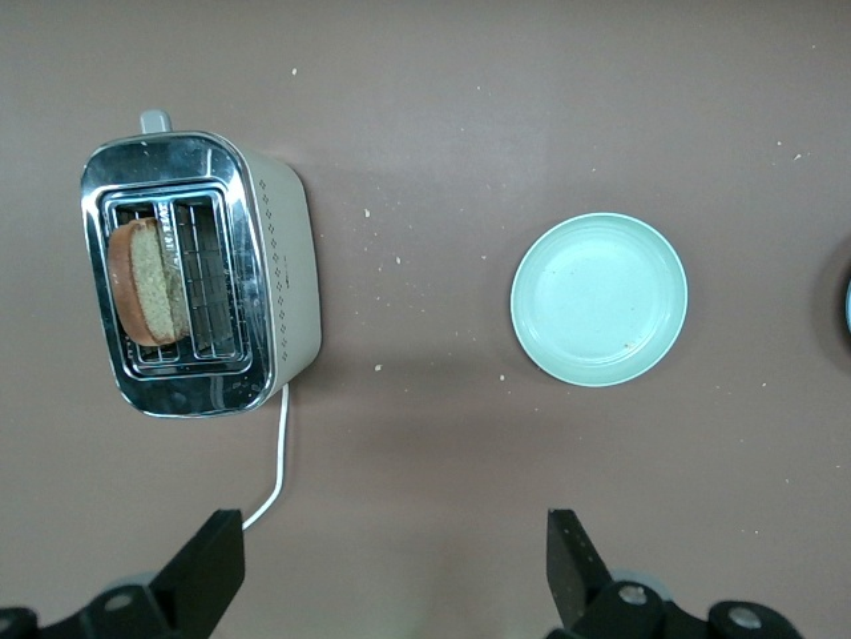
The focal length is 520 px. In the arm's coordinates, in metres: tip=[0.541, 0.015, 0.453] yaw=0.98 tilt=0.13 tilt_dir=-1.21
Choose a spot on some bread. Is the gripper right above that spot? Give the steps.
Bread: pixel (149, 296)
Where the gripper would land: (449, 304)
Gap right in the picture ≈ -0.234 m
Gap up in the picture ≈ 0.042 m
Picture right, in the arm's axes = (cos(yaw), sin(yaw)) = (cos(0.98), sin(0.98)) = (0.557, 0.830)
Picture up, in the arm's axes = (-sin(yaw), cos(yaw)) = (-0.830, 0.557)
Move = gap right × picture right + gap up × picture up = -0.234 × (0.557, 0.830) + 0.042 × (-0.830, 0.557) = (-0.165, -0.171) m
New position = tip + move = (0.541, 0.015) + (-0.165, -0.171) = (0.376, -0.156) m
Distance to move = √((-0.165)² + (-0.171)²) = 0.238 m
Lined up (within 0.02 m)? 0.238 ≥ 0.02, so no
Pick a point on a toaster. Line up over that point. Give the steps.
Toaster: pixel (229, 207)
Where the gripper would land: (449, 304)
Gap right in the picture ≈ -0.175 m
Gap up in the picture ≈ 0.112 m
Picture right, in the arm's axes = (cos(yaw), sin(yaw)) = (cos(0.98), sin(0.98)) = (0.557, 0.830)
Picture up, in the arm's axes = (-sin(yaw), cos(yaw)) = (-0.830, 0.557)
Move = gap right × picture right + gap up × picture up = -0.175 × (0.557, 0.830) + 0.112 × (-0.830, 0.557) = (-0.190, -0.083) m
New position = tip + move = (0.541, 0.015) + (-0.190, -0.083) = (0.351, -0.068) m
Distance to move = √((-0.190)² + (-0.083)²) = 0.207 m
Lined up already (within 0.02 m)? 0.207 ≥ 0.02, so no
